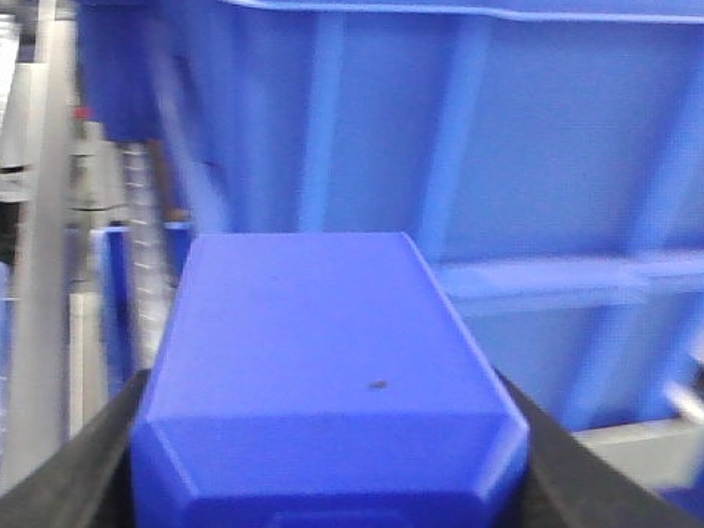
Prompt: Any idea how far the spot at column 397, row 77 is from the blue block @ column 313, row 353?
Response: 9.7 inches

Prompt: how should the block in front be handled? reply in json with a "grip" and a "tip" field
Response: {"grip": "hold it by two opposite sides", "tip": "keep it level and set it down gently"}

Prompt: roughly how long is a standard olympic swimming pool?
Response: an olympic swimming pool is 50 metres long.

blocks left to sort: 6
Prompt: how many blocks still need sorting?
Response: there are 6 blocks left to sort.

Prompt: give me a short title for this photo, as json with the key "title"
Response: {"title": "blue block up close in a gripper"}

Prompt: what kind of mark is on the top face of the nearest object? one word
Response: spot

